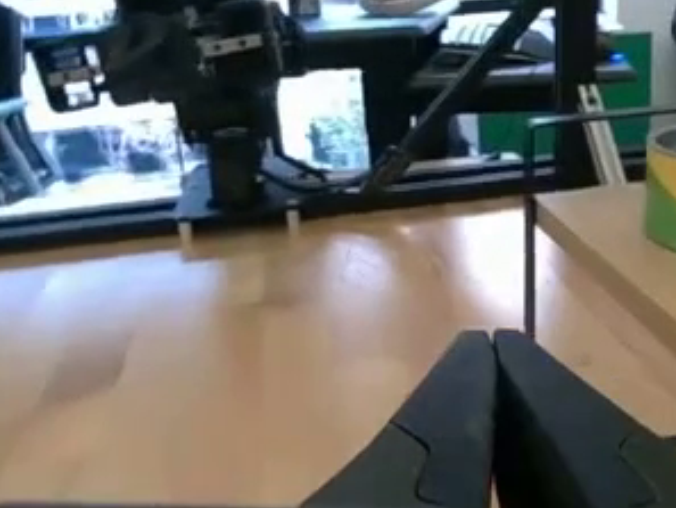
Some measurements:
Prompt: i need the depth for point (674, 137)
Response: around 261 millimeters

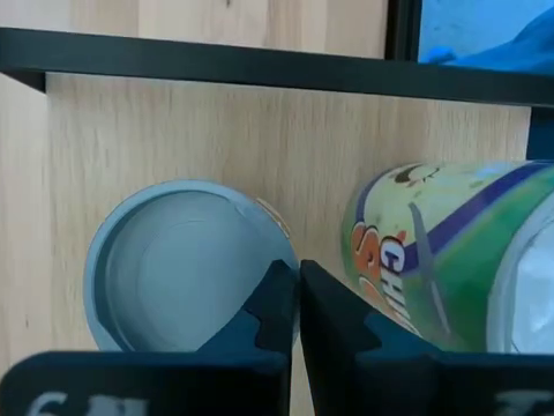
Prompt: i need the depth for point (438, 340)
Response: around 93 millimeters

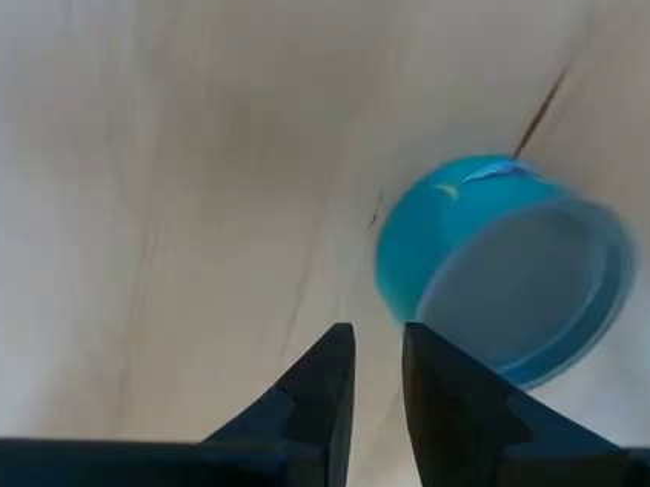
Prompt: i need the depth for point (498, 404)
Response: around 67 millimeters

